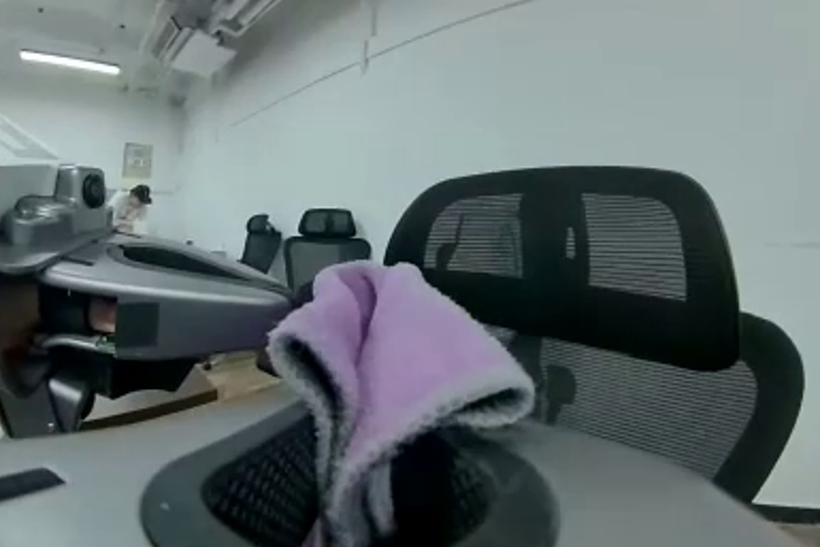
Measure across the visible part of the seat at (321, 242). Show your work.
True size ≈ 46.6 cm
Edge pixels: (285, 260), (355, 227)
Size in pixels = √((355 − 285)² + (260 − 227)²) = 77 px
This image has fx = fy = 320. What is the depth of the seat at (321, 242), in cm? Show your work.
Depth = focal length × true size / size in pixels = 320 × 46.6 / 77 = 193.7 cm
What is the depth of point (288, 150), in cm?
251.7
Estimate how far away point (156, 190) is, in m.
4.654
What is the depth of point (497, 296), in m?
0.340
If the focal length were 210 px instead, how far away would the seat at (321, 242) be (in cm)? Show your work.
Depth = focal length × true size / size in pixels = 210 × 46.6 / 77 = 127.1 cm
